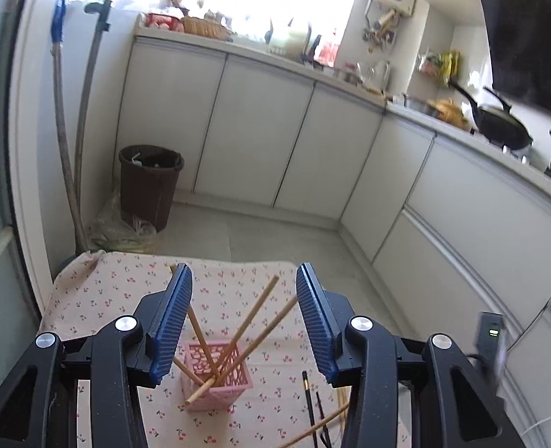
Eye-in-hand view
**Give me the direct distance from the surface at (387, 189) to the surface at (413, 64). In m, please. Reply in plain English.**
About 0.902 m, straight-line.

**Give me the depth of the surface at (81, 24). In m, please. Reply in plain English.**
I'd estimate 0.410 m.

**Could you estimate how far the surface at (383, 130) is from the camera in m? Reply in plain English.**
Looks like 1.262 m.

